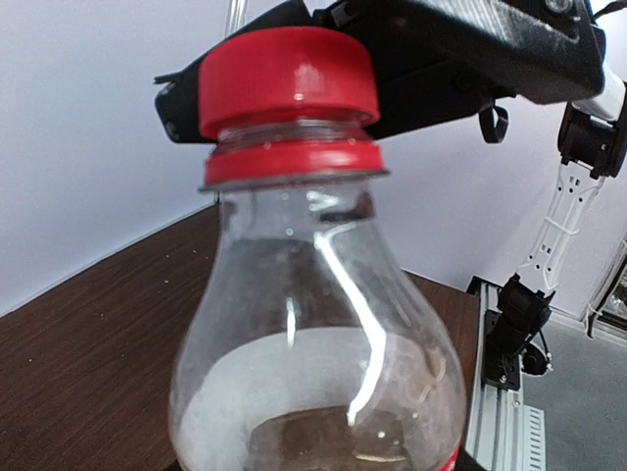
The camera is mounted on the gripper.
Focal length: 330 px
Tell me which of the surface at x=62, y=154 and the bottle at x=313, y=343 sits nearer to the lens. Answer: the bottle at x=313, y=343
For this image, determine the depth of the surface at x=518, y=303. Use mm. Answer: 431 millimeters
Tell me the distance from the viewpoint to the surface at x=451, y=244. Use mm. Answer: 704 millimeters
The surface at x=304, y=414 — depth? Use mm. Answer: 49 millimeters
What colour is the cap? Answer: Bright red
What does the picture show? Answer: A clear plastic bottle with a red cap is seen up close in front of a black gripper, with a dark wooden surface behind it.
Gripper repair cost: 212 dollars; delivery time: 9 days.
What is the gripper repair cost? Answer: The gripper repair costs 212 dollars.
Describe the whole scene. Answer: A clear bottle with a red cap fills the middle of the view, with black gripper parts behind its top. Behind it are a dark brown wood-grain surface and a pale wall. On the right, a white and black robot arm stands by a metal rail, with a grey floor beyond.
